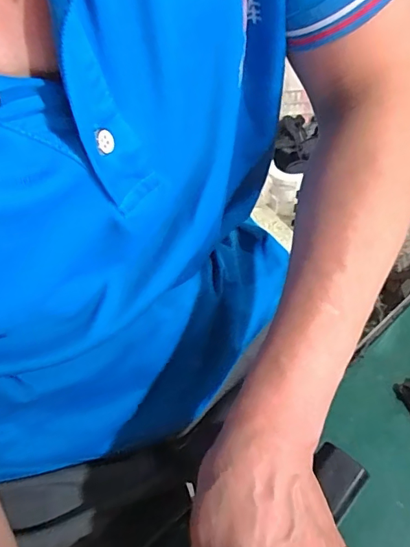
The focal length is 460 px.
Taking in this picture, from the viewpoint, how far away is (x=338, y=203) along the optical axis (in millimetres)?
259

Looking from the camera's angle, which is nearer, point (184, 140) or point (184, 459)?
point (184, 140)

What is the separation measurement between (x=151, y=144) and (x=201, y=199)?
4.5cm

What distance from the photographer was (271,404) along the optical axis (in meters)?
0.24

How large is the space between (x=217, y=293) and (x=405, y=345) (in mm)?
162

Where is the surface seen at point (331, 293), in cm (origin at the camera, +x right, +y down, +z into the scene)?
(7.0, 1.1, 25.1)

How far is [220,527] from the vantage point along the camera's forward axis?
23.0 cm

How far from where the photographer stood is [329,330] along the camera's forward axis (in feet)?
0.83

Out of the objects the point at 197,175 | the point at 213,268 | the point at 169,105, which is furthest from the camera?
the point at 213,268

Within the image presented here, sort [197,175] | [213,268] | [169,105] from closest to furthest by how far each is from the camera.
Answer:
[169,105] < [197,175] < [213,268]

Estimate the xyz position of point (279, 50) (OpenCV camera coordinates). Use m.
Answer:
(0.041, -0.120, 0.253)

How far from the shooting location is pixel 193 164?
0.783 ft

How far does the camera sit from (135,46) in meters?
0.19

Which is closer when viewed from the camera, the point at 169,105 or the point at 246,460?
the point at 169,105

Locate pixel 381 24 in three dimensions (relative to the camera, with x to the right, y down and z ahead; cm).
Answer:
(9.2, -12.9, 24.2)

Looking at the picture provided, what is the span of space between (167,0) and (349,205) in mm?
137

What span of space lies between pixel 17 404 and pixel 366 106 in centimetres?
30.0

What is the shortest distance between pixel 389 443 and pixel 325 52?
0.862ft

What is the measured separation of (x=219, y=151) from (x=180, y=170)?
0.075ft

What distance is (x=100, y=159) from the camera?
200 millimetres

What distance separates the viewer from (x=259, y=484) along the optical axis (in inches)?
9.36

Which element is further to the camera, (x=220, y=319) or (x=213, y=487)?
(x=220, y=319)

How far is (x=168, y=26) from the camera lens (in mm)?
191
